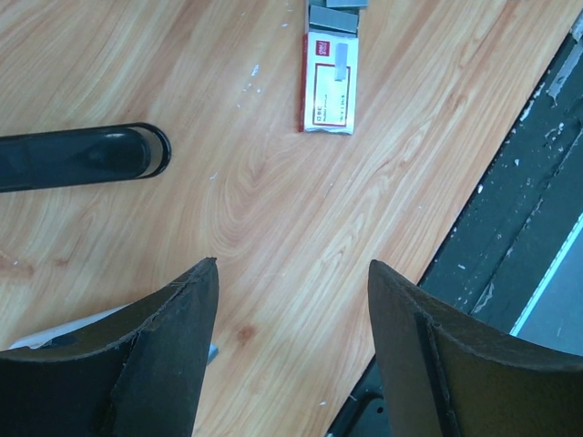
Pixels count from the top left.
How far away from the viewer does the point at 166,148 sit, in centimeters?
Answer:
26.7
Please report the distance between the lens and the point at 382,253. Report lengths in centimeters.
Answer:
33.1
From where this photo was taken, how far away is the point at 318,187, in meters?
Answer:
0.305
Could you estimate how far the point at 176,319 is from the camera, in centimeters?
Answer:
9.3
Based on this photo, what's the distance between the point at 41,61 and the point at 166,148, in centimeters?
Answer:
8.9
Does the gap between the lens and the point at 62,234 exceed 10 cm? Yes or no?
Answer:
Yes
